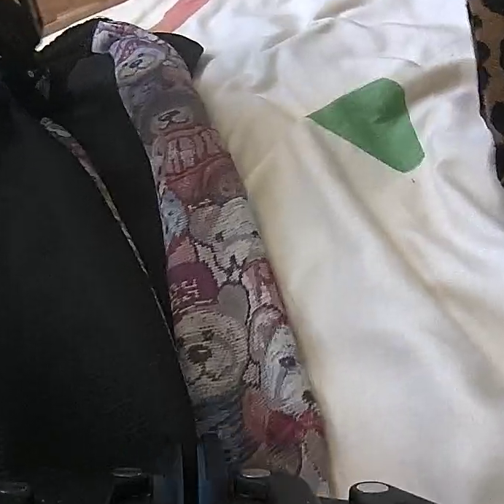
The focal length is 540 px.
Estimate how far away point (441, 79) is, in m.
0.20
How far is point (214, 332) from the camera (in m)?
0.19
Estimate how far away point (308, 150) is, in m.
0.21
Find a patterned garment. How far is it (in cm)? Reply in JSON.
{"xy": [246, 377], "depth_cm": 17.2}
